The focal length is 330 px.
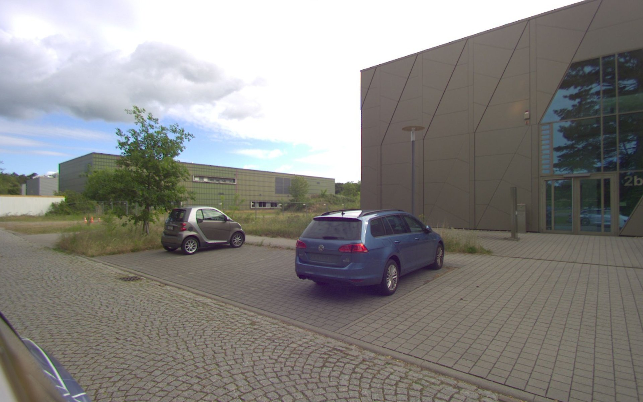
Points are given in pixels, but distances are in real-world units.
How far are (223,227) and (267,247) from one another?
176 cm

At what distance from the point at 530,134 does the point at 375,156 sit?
27.3 ft

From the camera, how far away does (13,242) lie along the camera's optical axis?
15337 mm

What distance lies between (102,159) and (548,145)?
63992 mm

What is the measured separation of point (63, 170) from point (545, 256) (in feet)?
276

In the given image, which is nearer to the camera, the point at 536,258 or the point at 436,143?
the point at 536,258

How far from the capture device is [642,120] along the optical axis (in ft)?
89.1

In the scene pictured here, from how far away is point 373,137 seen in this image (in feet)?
69.4

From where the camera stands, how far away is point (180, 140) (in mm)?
14092

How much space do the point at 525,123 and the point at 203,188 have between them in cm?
6605

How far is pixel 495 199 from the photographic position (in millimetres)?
16482

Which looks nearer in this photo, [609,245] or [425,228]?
[425,228]

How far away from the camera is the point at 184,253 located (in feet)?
35.7

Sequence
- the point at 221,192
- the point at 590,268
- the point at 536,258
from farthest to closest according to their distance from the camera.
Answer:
the point at 221,192, the point at 536,258, the point at 590,268

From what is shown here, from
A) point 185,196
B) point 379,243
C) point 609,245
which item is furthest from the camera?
point 185,196

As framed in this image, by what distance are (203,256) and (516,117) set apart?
1529cm

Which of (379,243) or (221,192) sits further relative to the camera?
(221,192)

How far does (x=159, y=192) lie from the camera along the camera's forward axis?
1418 centimetres

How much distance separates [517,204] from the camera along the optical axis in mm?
15899

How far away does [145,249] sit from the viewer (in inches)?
480

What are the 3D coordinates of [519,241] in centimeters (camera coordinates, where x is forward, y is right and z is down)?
(1275, 774, 153)

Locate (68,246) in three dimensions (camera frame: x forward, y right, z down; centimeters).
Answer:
(1243, -922, 169)

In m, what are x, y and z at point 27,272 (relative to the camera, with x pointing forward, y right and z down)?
(8.15, -7.05, 1.72)
